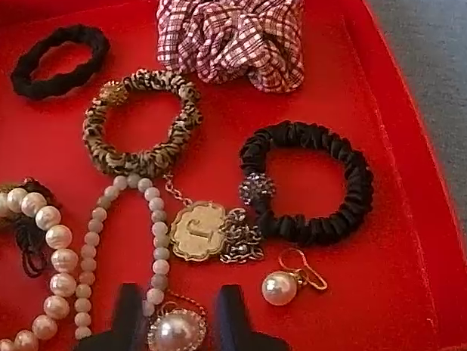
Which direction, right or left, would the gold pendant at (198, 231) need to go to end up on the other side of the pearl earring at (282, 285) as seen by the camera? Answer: right
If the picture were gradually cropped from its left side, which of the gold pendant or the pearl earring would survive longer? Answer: the pearl earring
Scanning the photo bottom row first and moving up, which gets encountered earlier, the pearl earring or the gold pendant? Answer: the pearl earring
